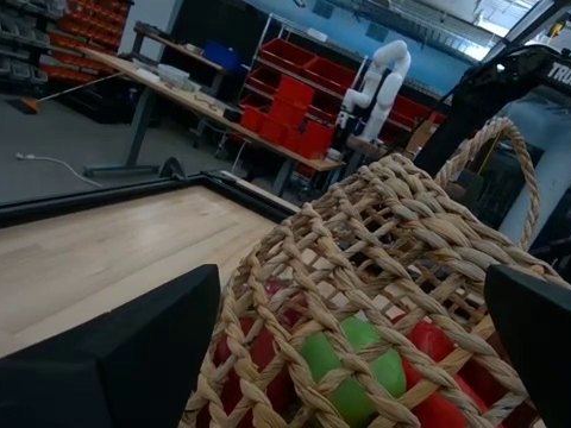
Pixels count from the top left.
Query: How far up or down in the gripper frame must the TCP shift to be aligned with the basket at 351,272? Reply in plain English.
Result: The TCP, moving up or down in the gripper's own frame to center on the basket at 351,272, needs to go 0.9 inches down.
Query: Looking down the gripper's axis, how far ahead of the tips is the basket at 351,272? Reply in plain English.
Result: The forward distance from the fingertips along the approach axis to the basket at 351,272 is 2.0 inches.
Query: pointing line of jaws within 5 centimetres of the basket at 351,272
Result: yes
